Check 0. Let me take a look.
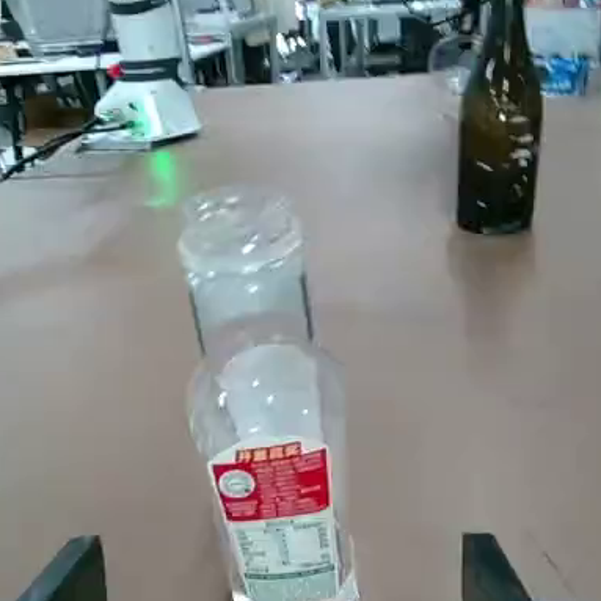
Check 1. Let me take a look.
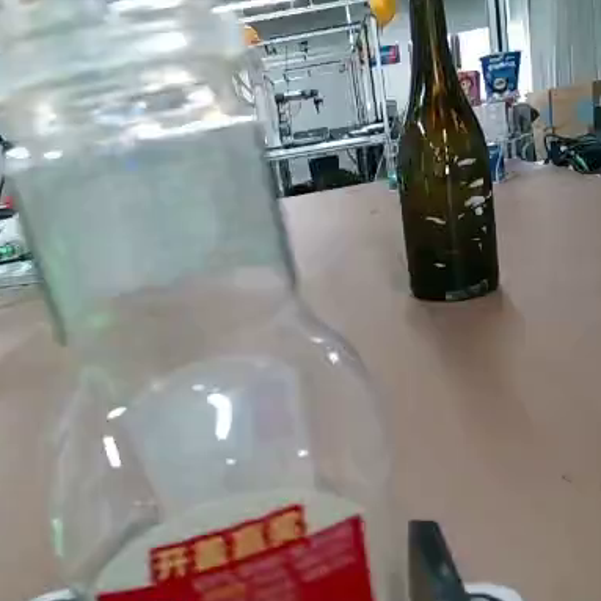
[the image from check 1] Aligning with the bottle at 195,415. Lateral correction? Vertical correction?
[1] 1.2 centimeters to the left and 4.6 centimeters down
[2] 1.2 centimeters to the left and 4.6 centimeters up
2

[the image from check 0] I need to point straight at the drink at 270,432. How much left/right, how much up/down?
1.0 centimeters to the left and 0.9 centimeters up.

